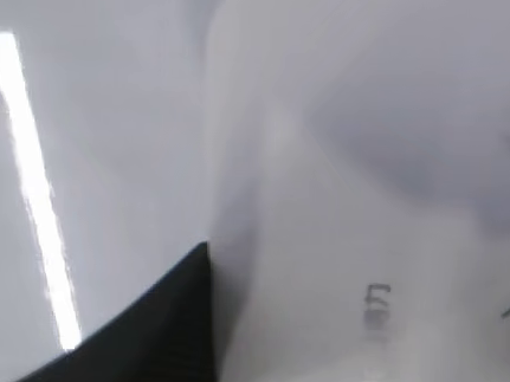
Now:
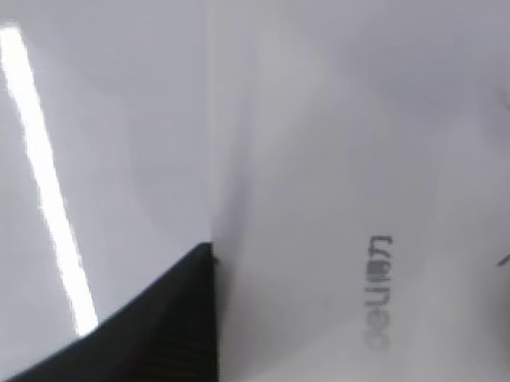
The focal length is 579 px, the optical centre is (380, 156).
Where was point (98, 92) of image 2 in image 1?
[28, 61]
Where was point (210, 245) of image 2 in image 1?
on the gripper
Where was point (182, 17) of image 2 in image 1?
out of view
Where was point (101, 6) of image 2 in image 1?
out of view
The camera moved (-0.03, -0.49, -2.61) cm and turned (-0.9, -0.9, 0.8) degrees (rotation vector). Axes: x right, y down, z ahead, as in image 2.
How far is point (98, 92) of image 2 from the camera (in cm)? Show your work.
Match in image 1: (28, 61)
Lens distortion: small
Without the rotation = (28, 61) rotated by (0.9, 0.9, -0.8) degrees = (38, 57)
Shift in x = 38 - 98 = -60 px
Pixels from centre = 38 - 380 = -342 px
Depth = (focal length * move right - pixels from centre * move ahead) / shift = (579 * (-0.03) - (-342) * (-2.61)) / (-60) = (-17.37 - 892.62) / (-60) = -909.99 / (-60) = 15.2 cm
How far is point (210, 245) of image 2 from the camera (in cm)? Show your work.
Match in image 1: it moves with the camera, so can't triangulate
Depth ~ 11.2 cm
